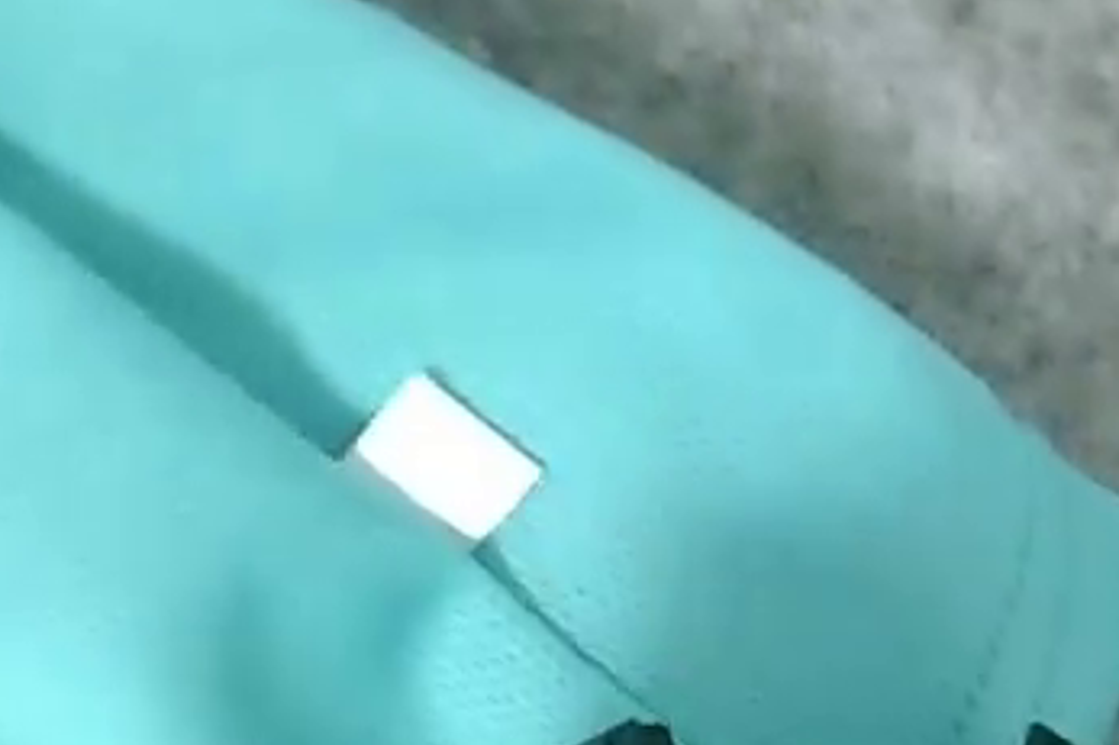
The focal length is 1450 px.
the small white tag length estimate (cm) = 1.4
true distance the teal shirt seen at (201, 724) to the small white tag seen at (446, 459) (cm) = 2.9
